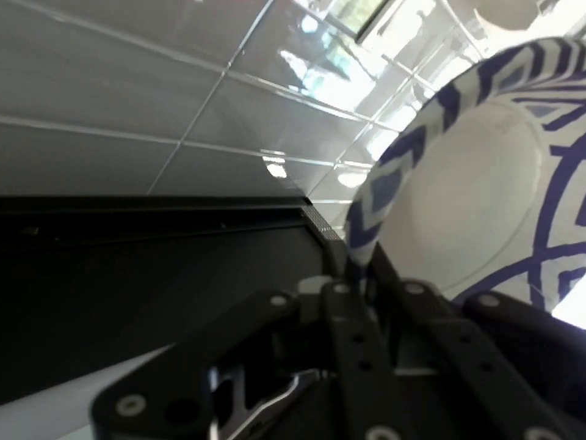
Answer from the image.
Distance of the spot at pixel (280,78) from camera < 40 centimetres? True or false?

False.

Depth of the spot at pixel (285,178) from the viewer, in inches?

The camera is 31.0 inches from the spot at pixel (285,178).

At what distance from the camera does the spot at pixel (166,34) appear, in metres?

That's 0.405 metres.

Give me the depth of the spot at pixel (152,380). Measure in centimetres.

That's 8.8 centimetres.

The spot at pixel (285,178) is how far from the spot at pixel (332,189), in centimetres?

approx 20.6 centimetres

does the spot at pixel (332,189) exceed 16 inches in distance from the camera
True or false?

True.

